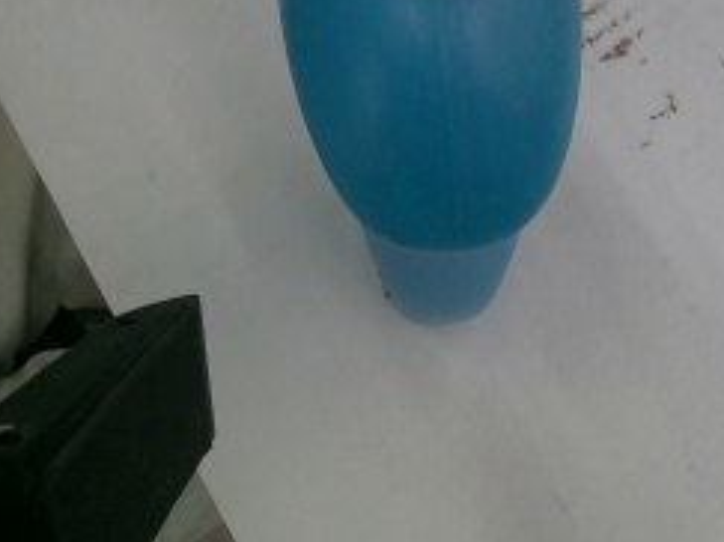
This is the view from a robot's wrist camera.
[request] Roughly how far is the bottle at pixel (445,93) from pixel (677,236) in the actual scene? A rough figure will do. Write numbers in words.
[reply] Nineteen centimetres
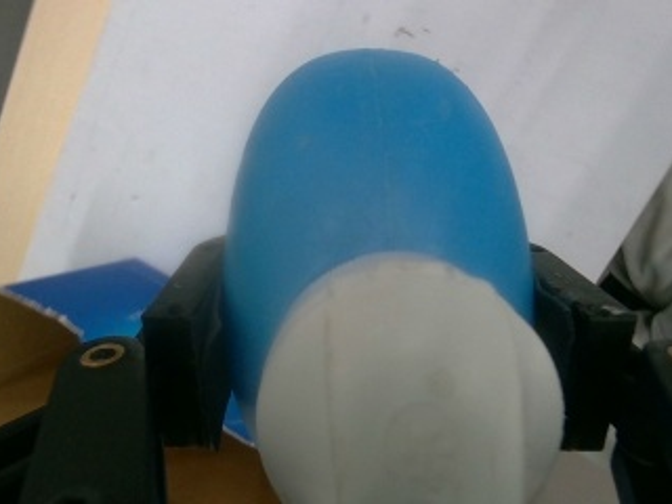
[request] Roughly how far is the white cap at pixel (406,383) from pixel (221,385) in the actual scene? A rough figure will do. Write numbers in words.
[reply] Four centimetres
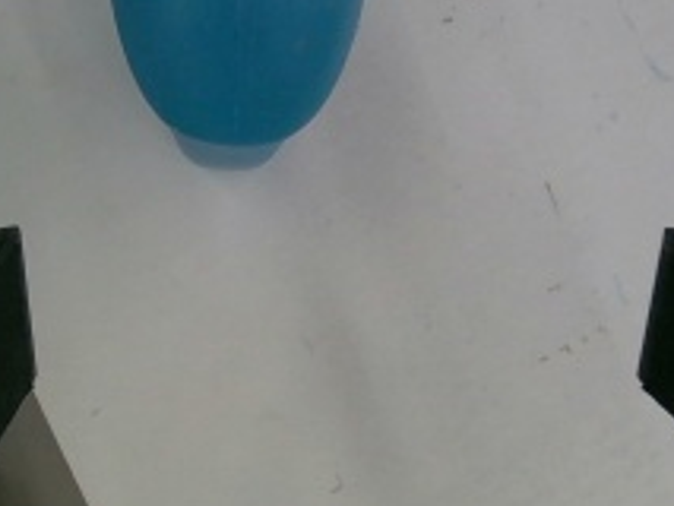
[request] Roughly how far is the bottle at pixel (242,14) from pixel (457,320) in the actual scene? A rough figure will do. Write numbers in words.
[reply] Twenty-one centimetres
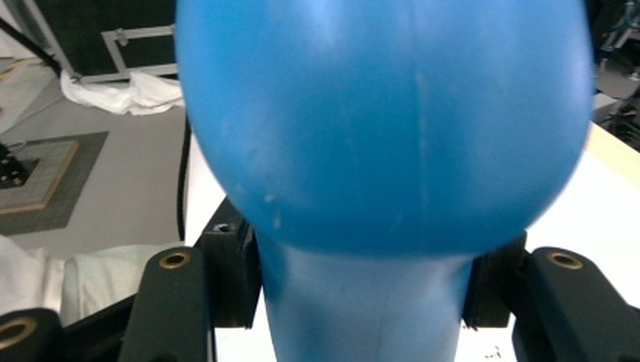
[request] Roughly how far is the bottle at pixel (384,112) from pixel (354,317) in the actual scene? A rough figure will do. Write numbers in words.
[reply] Four centimetres
